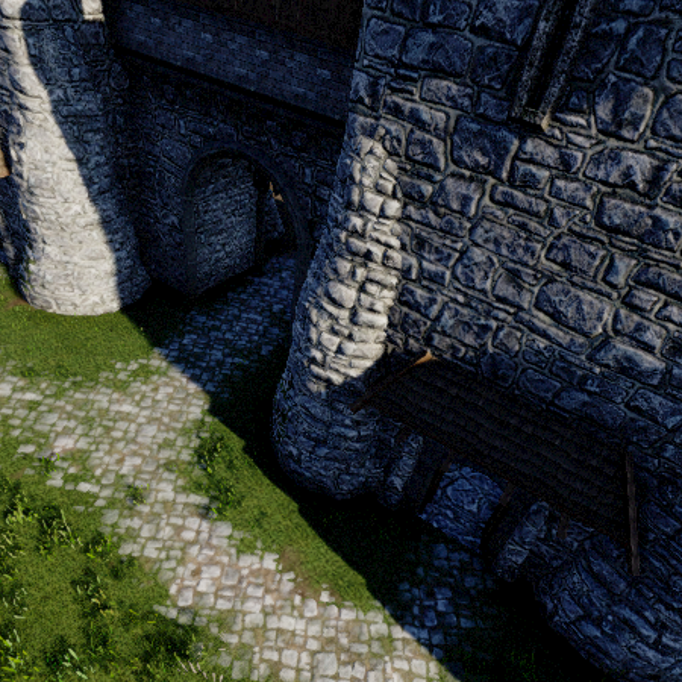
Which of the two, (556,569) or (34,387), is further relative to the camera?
(34,387)

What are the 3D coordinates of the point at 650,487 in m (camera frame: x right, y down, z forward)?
(5.95, 2.79, 9.11)

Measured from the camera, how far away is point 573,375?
350 inches

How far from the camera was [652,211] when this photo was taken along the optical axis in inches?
276

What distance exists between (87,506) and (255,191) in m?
13.2

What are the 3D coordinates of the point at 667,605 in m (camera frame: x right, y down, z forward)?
(6.39, 5.15, 9.28)

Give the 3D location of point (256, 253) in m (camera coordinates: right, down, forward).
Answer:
(-3.74, -3.94, 21.90)

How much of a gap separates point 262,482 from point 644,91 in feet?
39.0

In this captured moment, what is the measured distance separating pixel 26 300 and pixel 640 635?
67.7 ft

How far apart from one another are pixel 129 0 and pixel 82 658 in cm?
1635

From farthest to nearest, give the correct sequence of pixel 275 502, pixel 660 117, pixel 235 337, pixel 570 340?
pixel 235 337
pixel 275 502
pixel 570 340
pixel 660 117

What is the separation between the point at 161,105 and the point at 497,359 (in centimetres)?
1333

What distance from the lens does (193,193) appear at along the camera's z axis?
1673cm

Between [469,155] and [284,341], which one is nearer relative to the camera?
[469,155]

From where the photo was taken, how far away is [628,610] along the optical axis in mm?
9848

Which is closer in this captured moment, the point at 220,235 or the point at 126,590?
the point at 126,590

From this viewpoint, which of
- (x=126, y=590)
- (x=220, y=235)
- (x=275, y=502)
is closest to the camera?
(x=126, y=590)

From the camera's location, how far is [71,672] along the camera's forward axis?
944cm

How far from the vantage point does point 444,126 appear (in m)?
8.05

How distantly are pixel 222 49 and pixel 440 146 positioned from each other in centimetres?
803

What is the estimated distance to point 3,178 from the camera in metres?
16.5

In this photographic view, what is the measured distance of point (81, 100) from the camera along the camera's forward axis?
48.1 ft

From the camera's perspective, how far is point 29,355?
15.9 meters
